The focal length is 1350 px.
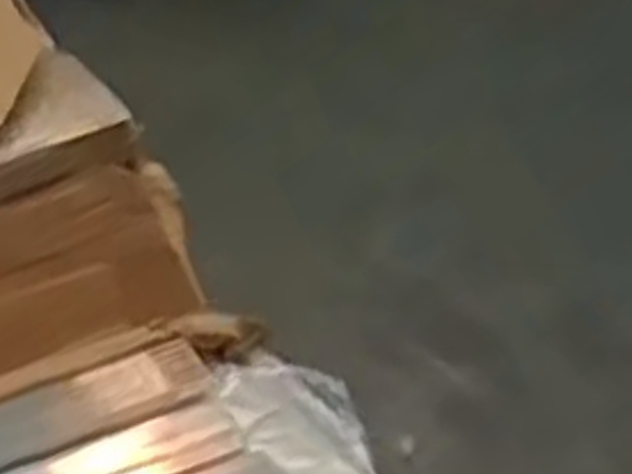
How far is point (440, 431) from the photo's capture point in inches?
80.35

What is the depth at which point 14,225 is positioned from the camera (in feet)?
4.34

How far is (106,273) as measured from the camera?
1.37m

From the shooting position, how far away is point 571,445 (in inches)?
78.86

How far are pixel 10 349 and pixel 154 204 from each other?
21.2 centimetres

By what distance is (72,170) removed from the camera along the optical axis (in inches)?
51.93

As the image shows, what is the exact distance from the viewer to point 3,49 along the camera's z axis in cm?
135.9

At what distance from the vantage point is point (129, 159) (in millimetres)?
1390

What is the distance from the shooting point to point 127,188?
1.34m

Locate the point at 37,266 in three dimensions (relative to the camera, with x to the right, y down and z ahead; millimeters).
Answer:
(-281, 30, 1346)

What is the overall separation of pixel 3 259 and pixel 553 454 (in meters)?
0.98

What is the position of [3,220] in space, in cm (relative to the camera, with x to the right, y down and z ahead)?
(-31.0, -1.7, 131.8)

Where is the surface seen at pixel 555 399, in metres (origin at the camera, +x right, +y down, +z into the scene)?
(0.349, 0.240, 2.025)

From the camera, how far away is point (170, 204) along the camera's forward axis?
4.619ft
